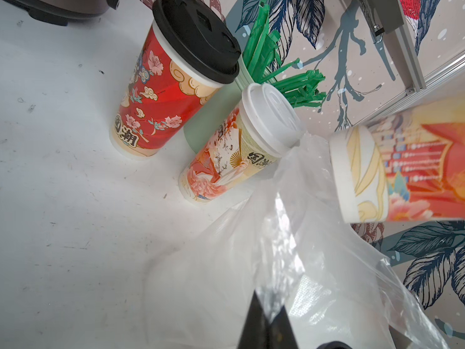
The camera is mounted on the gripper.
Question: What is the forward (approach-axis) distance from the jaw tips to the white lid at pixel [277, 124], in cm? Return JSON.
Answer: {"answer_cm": 15}

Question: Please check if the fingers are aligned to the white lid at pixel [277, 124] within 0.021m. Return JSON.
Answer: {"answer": false}

